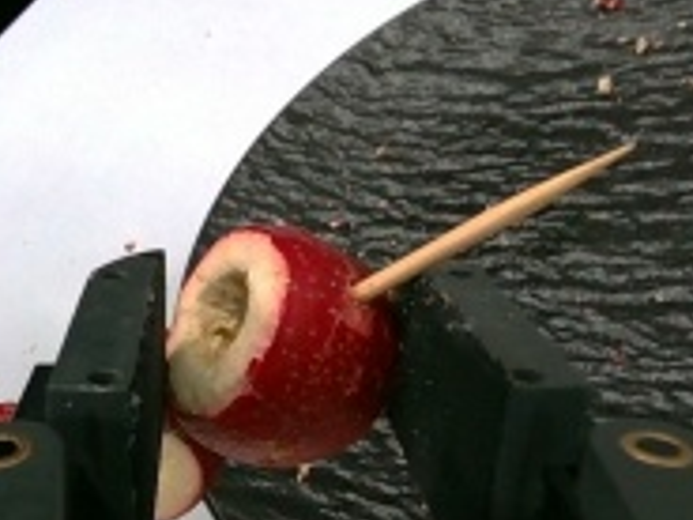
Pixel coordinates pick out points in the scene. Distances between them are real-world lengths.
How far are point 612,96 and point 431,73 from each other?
53 millimetres

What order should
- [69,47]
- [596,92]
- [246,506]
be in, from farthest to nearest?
[69,47] > [596,92] > [246,506]

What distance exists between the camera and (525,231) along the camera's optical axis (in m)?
0.21

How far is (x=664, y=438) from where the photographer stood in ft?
0.24

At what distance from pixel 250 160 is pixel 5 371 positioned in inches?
4.75

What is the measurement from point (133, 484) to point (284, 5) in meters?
0.31

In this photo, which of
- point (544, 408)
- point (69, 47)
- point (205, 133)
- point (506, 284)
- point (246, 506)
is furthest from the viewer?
point (69, 47)

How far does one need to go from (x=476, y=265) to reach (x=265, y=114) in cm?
12.9

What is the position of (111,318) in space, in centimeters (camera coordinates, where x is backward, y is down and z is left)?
(-8.5, 0.6, 2.5)

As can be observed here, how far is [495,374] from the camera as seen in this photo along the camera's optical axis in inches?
3.07

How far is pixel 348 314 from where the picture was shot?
97 mm

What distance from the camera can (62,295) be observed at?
0.29m

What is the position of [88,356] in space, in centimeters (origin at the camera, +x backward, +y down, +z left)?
(-7.7, 0.9, 2.5)

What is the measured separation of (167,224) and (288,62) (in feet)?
0.27

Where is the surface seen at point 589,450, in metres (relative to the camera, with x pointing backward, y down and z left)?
(-0.073, 0.016, -0.020)

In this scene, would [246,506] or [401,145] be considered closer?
[246,506]

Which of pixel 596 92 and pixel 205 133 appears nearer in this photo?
pixel 596 92

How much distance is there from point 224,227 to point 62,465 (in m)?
0.18

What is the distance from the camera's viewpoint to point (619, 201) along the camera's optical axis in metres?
0.20

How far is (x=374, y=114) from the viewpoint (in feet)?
0.82

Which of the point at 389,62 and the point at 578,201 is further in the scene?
the point at 389,62

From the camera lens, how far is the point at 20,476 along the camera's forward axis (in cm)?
6.2

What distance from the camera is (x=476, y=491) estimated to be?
8.0cm
